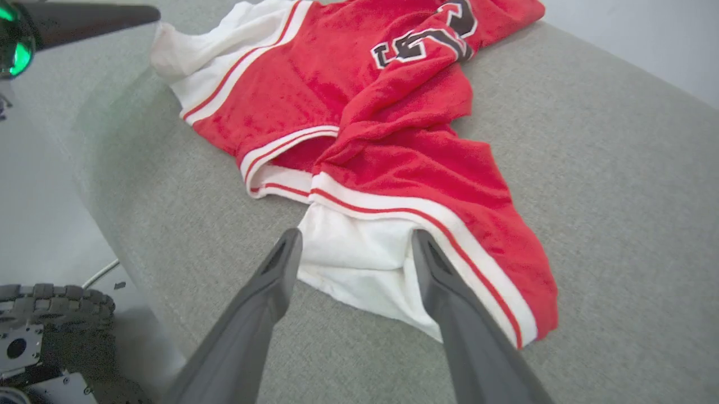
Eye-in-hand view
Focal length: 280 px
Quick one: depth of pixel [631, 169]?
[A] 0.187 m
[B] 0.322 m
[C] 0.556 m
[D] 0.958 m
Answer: A
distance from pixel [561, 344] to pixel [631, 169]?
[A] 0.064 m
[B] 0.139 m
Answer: B
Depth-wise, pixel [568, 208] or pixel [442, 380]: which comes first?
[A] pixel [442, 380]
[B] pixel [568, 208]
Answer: A
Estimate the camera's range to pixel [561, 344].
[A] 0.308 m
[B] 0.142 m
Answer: B
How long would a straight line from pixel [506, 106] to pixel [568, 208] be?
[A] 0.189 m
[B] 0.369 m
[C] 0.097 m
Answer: C
